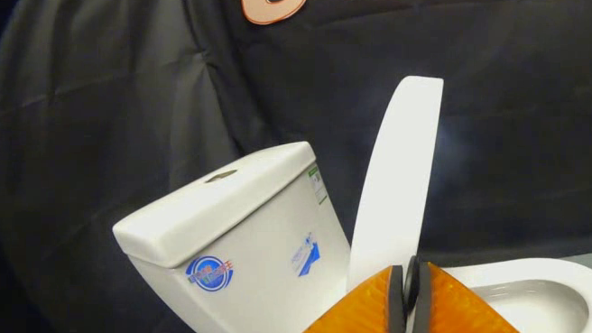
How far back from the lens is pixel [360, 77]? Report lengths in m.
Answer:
Pixel [360, 77] sits about 0.921 meters away.
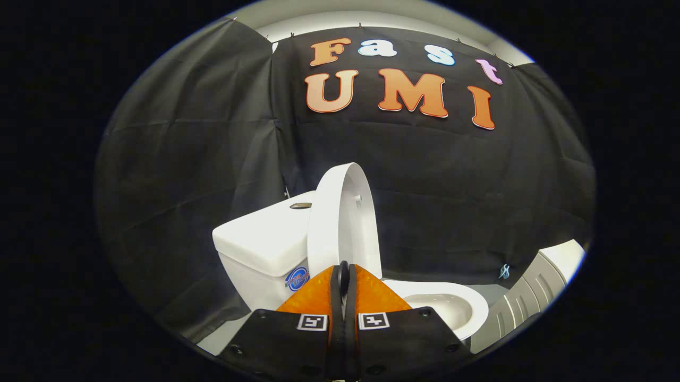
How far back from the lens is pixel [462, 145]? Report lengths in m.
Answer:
Pixel [462, 145] sits about 0.768 meters away.
